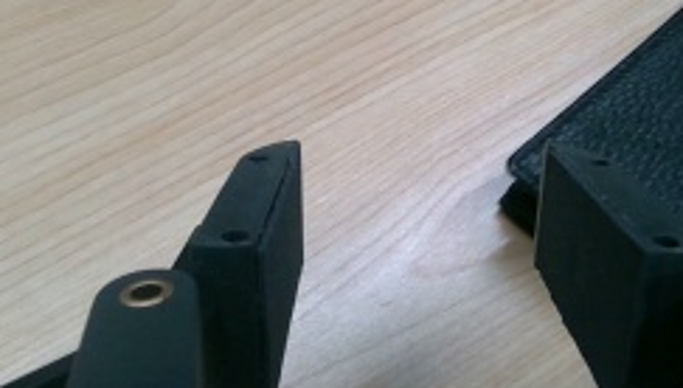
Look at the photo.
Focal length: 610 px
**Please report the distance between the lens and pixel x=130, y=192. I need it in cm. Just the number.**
16

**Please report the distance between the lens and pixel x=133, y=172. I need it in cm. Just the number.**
17

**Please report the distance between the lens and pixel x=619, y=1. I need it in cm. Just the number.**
19

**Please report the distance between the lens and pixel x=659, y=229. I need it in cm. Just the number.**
7

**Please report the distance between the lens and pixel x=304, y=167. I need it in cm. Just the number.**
16

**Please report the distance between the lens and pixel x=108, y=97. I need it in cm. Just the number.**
19

